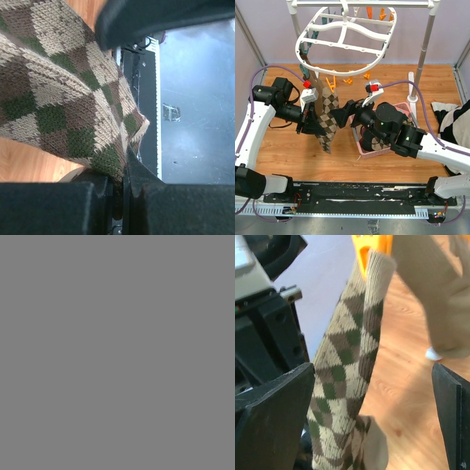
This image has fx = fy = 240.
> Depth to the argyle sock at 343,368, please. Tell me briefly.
The distance from the camera to the argyle sock at 343,368 is 6.5 inches.
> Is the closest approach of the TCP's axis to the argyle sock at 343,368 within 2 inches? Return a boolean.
true
